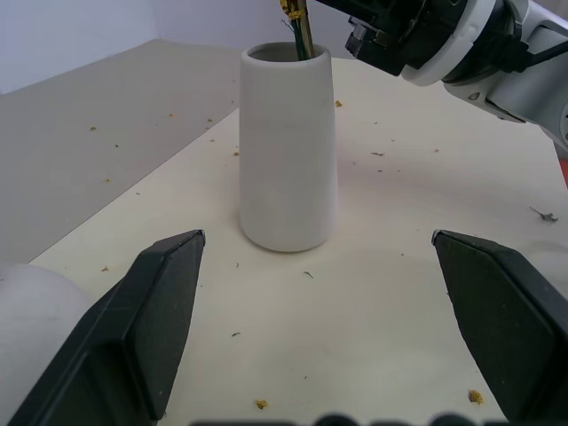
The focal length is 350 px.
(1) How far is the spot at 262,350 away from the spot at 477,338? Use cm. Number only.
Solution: 15
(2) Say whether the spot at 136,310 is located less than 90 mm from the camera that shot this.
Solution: yes
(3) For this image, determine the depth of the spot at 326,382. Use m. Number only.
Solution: 0.19
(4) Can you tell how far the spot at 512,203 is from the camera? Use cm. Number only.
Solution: 31
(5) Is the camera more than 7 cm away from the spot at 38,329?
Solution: yes
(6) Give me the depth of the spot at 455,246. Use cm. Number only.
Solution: 9
